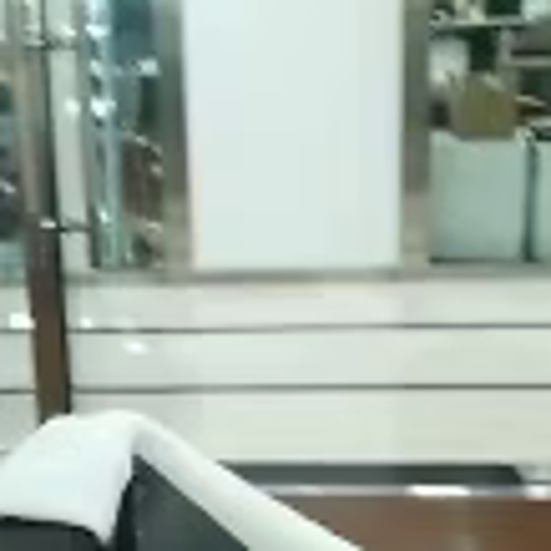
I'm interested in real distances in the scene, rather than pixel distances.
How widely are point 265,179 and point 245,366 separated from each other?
34.8 cm

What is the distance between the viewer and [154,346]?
2.072 m

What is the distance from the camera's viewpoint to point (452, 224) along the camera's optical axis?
1.977 metres

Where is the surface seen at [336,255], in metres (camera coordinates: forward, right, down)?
(1.976, 0.096, -0.032)

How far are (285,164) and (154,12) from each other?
12.29 inches

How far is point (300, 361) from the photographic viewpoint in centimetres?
210.1

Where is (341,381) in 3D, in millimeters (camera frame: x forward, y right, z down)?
(2105, 111, 182)

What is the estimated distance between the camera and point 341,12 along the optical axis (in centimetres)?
186.2

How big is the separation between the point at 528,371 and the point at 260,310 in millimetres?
464

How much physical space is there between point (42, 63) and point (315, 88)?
42.1 centimetres

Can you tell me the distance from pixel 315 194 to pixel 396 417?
0.437m

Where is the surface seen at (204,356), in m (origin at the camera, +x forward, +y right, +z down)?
(2.084, -0.121, 0.139)

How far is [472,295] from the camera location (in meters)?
2.083

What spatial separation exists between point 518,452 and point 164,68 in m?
0.901

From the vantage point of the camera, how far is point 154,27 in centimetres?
184.2

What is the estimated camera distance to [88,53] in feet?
6.065

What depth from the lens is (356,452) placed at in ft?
7.021

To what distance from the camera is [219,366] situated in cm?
209.0
